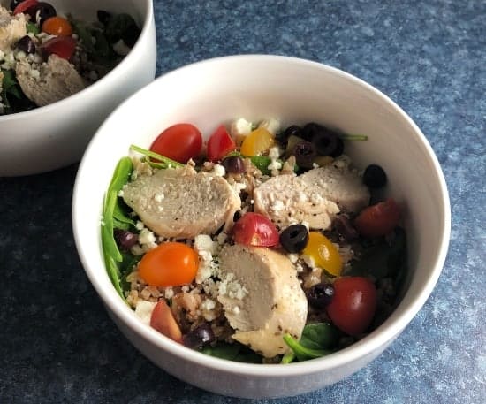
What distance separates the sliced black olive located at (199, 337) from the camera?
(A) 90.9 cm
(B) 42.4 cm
(B) 42.4 cm
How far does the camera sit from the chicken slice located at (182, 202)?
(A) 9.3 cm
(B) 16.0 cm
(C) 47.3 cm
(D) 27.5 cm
(C) 47.3 cm
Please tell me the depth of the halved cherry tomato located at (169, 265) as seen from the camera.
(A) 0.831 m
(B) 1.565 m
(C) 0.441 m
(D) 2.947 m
(C) 0.441 m
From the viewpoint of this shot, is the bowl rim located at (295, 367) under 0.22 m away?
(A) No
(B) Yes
(A) No
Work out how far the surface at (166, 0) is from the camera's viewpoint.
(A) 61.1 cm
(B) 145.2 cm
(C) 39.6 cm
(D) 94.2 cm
(A) 61.1 cm
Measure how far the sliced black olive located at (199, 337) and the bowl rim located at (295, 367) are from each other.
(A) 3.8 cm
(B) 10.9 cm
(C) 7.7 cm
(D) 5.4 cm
(D) 5.4 cm
